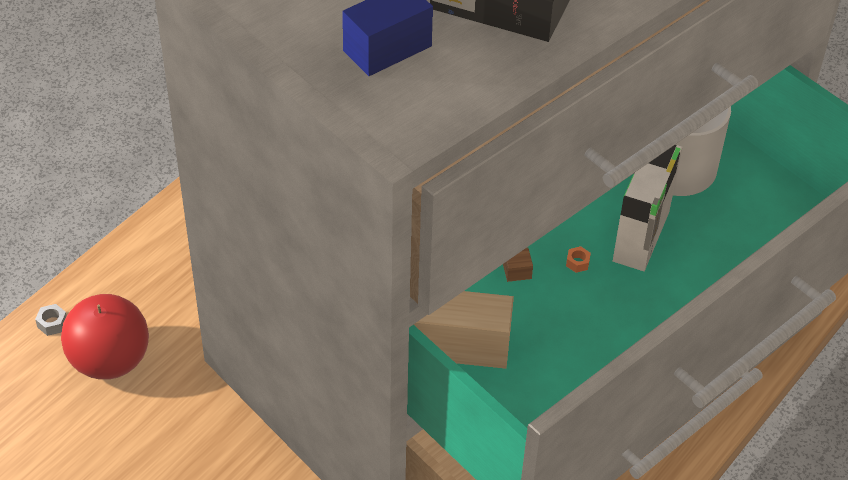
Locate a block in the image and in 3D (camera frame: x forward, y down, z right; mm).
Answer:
(519, 266), at (1393, 23, 82)

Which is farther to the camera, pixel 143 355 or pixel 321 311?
pixel 143 355

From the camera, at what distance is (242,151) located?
1.231 metres

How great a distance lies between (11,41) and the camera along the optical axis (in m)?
2.744

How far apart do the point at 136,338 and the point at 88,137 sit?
3.804ft

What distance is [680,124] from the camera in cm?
122.2

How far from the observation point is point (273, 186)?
4.001ft

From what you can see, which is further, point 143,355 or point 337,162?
point 143,355

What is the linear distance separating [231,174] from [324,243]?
0.382ft

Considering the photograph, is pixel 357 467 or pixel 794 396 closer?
pixel 357 467

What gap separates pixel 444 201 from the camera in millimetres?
1105

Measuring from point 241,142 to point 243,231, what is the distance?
0.111m

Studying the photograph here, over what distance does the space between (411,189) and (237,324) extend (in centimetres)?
39.5

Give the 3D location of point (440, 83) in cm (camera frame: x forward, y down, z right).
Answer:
(113.1, -10.9, 1.1)

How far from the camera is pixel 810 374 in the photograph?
2.332 m

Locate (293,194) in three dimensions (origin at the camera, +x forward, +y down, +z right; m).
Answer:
(1.199, -0.033, -0.096)

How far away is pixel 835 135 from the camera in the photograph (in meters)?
1.426

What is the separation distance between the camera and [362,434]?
133.9 centimetres
